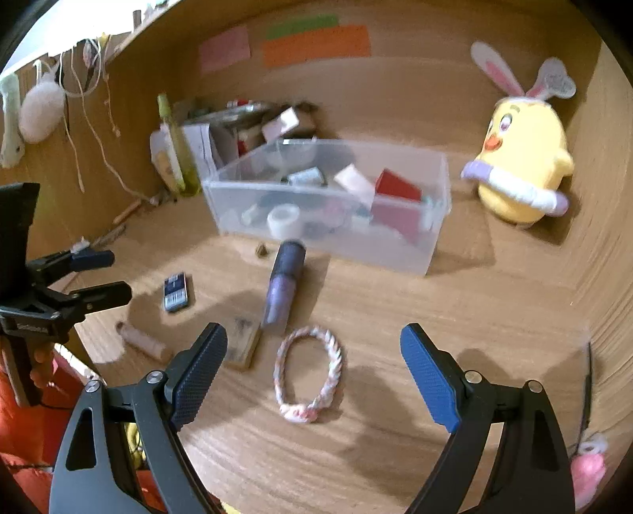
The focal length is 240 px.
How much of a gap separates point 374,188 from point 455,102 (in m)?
0.227

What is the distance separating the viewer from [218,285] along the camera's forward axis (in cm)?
23.6

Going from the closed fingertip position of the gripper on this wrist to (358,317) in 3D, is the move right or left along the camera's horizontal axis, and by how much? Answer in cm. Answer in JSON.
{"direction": "right", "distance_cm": 3.6}

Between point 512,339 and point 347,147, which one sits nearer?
point 512,339

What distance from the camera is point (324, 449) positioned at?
0.380 feet

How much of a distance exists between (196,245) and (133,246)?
146mm

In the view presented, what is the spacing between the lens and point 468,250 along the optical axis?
23.0cm

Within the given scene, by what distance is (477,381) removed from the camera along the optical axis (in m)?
0.063

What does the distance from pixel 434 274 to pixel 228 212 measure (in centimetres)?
23.4

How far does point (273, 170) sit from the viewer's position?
36.1 centimetres

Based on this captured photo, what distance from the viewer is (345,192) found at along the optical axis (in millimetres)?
191

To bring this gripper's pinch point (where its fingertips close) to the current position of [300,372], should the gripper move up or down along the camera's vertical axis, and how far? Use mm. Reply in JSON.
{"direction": "down", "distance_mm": 41}

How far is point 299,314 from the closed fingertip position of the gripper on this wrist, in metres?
0.071

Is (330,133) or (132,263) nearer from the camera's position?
(132,263)

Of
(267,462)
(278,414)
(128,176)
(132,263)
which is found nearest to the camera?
(267,462)

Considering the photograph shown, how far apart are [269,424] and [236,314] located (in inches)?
4.01

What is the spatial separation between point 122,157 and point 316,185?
445mm

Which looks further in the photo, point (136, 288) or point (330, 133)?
point (330, 133)

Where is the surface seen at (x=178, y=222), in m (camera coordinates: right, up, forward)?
(-0.222, 0.068, 0.359)

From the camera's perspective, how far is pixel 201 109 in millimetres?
459

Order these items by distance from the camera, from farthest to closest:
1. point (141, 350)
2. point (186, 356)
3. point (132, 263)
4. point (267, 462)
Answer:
point (132, 263) > point (141, 350) > point (267, 462) > point (186, 356)

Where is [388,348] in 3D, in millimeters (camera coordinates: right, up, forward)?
(55, -63, 164)

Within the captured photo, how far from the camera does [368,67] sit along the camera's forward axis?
304 millimetres

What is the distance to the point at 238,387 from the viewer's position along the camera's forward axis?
6.04 inches

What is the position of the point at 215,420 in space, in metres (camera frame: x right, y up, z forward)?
(-0.066, -0.109, 0.134)

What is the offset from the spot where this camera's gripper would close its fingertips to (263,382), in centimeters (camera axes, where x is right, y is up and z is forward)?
(-3.5, -4.8, 2.6)

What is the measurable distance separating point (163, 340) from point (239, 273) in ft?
0.343
